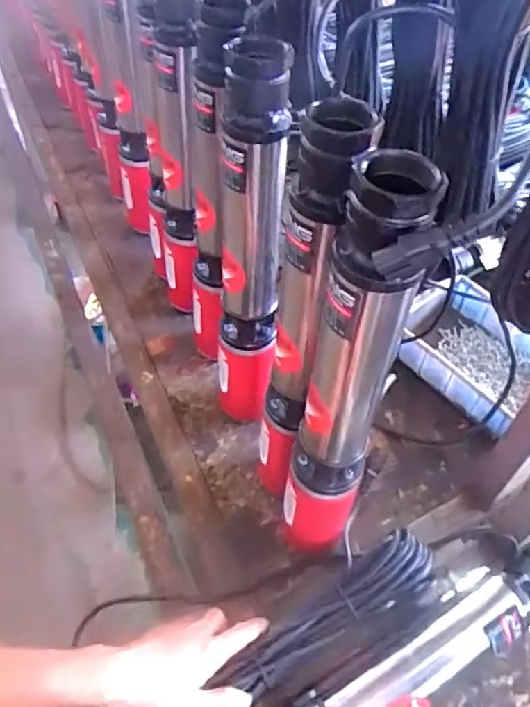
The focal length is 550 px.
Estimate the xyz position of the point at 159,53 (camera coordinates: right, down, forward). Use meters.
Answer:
(-0.121, -0.343, 0.599)

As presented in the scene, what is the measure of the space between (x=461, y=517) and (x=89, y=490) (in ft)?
3.960

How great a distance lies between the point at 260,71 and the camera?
421 millimetres

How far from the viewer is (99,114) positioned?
98.9 cm

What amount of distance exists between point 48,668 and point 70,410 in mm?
1410

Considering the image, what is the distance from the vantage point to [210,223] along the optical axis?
68.1cm

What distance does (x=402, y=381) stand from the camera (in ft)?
2.878

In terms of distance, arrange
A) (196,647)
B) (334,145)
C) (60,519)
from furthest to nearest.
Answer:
(60,519), (196,647), (334,145)

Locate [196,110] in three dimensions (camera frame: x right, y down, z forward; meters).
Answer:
(-0.073, -0.257, 0.560)

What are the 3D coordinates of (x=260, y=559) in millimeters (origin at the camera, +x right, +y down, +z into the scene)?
(-5, 249, 725)

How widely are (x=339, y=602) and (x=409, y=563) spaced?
91 millimetres

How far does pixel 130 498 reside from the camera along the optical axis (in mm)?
758

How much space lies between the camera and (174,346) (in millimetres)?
913

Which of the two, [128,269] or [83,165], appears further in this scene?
[83,165]

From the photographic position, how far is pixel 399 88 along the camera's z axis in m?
0.608

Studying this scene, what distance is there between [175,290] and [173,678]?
55.0cm

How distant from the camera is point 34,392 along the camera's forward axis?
1928mm

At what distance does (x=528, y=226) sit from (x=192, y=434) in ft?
1.736

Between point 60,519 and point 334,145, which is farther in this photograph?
point 60,519

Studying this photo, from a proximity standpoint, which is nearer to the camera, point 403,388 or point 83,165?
point 403,388

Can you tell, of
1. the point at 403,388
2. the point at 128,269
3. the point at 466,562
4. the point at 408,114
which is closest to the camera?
the point at 408,114

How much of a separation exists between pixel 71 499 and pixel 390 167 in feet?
5.178

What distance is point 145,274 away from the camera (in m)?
1.031
